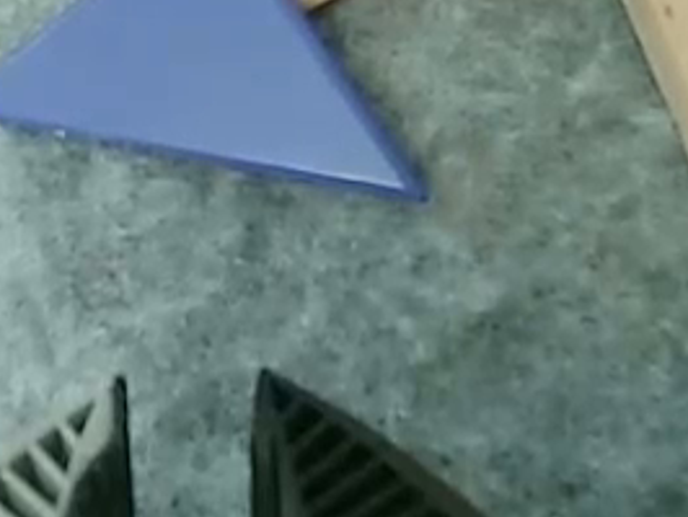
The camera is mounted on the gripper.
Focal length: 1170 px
Is the purple triangle located at (203, 65) more distant from the camera than 3 inches? Reply YES or NO.
=> YES
What distance is point (479, 358) from the camera at?
=> 6.0 inches
Camera-to-point (234, 68) range?
=> 6.0 inches
Distance of the purple triangle located at (203, 65) relative to point (306, 298)?
=> 1.3 inches
Range to point (306, 298)?
=> 6.1 inches
how far is it point (404, 368) to point (479, 358)
=> 0.4 inches
please estimate depth for point (681, 283)
=> 6.0 inches
